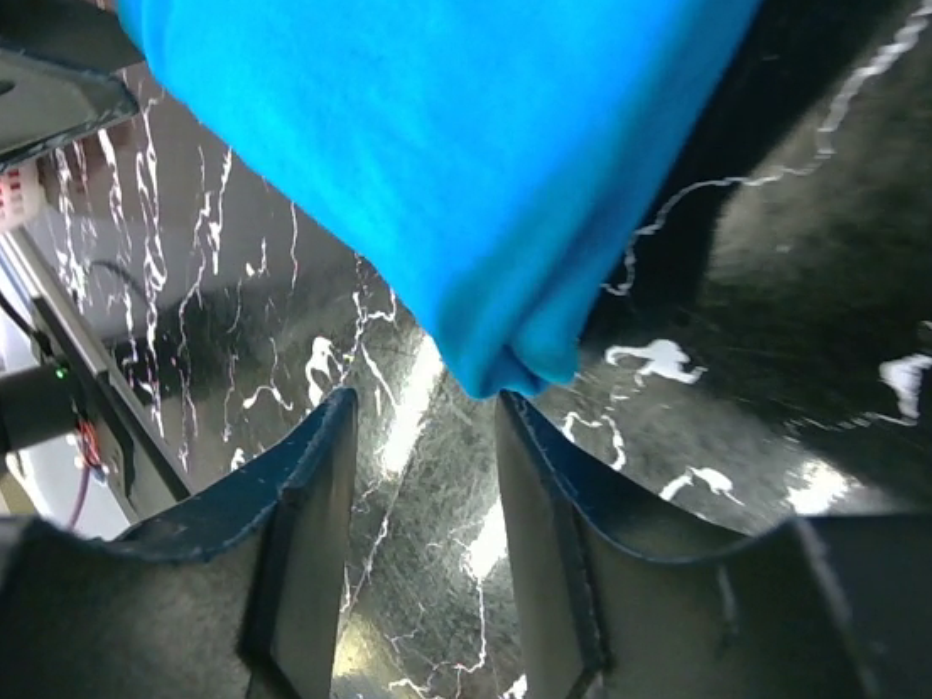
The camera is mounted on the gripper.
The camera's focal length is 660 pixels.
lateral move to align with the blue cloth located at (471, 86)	right 9 mm
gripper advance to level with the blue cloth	32 mm
